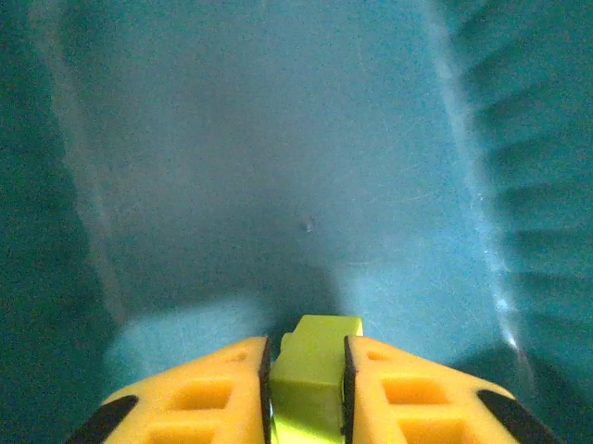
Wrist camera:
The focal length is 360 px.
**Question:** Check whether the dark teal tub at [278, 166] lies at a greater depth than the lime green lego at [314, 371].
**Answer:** yes

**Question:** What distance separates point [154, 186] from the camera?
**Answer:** It's 11.4 cm away.

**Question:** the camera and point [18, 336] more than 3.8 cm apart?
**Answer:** yes

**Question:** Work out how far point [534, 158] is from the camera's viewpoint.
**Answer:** Somewhere near 11.3 cm.

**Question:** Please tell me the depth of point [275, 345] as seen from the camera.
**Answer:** Looks like 12.0 cm.

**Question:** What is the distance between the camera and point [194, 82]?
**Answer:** That's 11.6 cm.

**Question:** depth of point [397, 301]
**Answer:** Its depth is about 12.7 cm.

